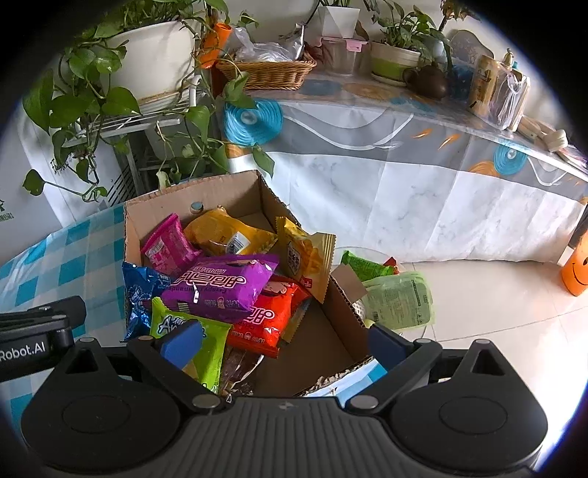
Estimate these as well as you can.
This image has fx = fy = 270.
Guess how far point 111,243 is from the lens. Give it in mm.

Looks like 380 millimetres.

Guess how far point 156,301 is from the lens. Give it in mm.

Looks like 186 millimetres.

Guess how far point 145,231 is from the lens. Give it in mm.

Looks like 335 millimetres.

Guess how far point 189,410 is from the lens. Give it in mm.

Looks like 49 millimetres.

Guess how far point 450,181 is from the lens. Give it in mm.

Looks like 508 millimetres.

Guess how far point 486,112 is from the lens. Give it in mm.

Looks like 457 millimetres.

